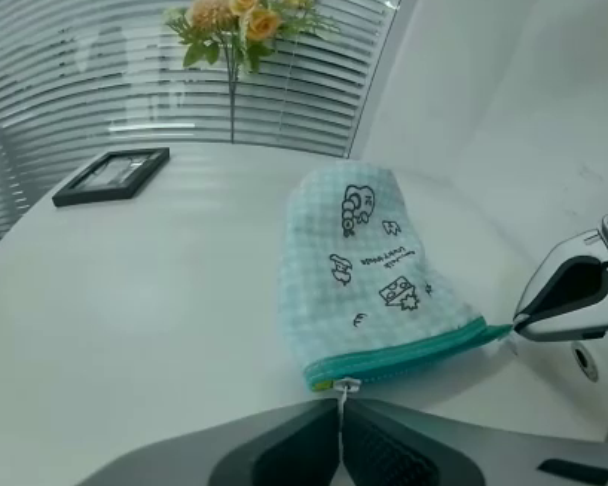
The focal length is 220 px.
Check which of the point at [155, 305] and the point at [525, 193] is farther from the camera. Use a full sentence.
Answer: Between the point at [155, 305] and the point at [525, 193], the more distant from the lens is the point at [525, 193].
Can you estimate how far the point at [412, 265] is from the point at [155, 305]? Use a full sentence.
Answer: Between the point at [155, 305] and the point at [412, 265], the distance is 18.0 centimetres.
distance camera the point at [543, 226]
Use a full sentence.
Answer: In camera coordinates, the point at [543, 226] has a depth of 30.8 centimetres.
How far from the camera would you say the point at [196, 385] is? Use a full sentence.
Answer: Relative to the camera, the point at [196, 385] sits at a depth of 10.1 centimetres.
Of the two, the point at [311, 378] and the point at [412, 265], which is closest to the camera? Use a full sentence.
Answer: Of the two, the point at [311, 378] and the point at [412, 265], the one nearest the camera is the point at [311, 378].
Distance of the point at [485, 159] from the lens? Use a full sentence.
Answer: From the lens, the point at [485, 159] is about 45.8 centimetres away.
